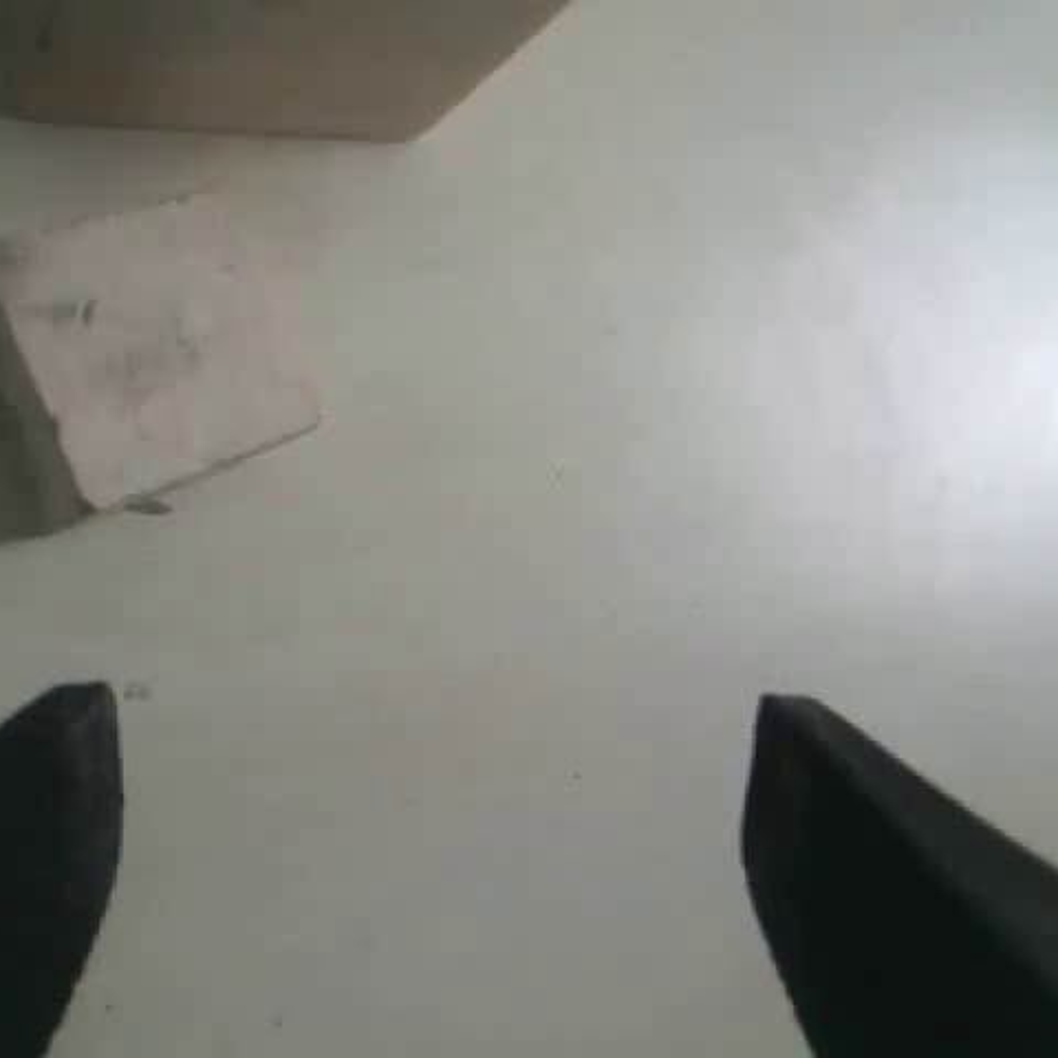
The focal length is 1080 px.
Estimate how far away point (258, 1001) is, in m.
0.19
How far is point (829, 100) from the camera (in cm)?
29.4
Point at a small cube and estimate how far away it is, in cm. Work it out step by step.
Pixel: (128, 342)
Edges: (79, 223), (189, 478)
Apparent span = √((189 − 79)² + (478 − 223)²) = 278 px
Actual span ≈ 3.9 cm
Depth = focal length × actual span / apparent span = 1080 × 3.9 / 278 = 15.2 cm
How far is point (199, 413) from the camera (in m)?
0.16
